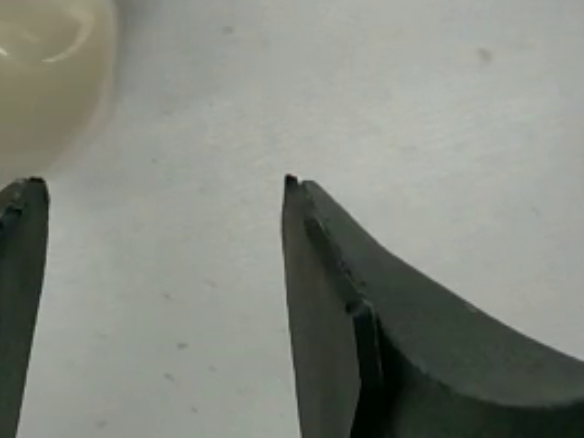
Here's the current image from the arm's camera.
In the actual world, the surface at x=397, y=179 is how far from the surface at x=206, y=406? 125 millimetres
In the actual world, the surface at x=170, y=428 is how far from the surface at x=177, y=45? 163 millimetres
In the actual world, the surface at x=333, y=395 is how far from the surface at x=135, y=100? 239 millimetres
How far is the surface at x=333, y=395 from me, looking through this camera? 105 millimetres
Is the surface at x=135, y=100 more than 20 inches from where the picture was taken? no
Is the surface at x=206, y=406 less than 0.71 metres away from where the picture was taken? yes
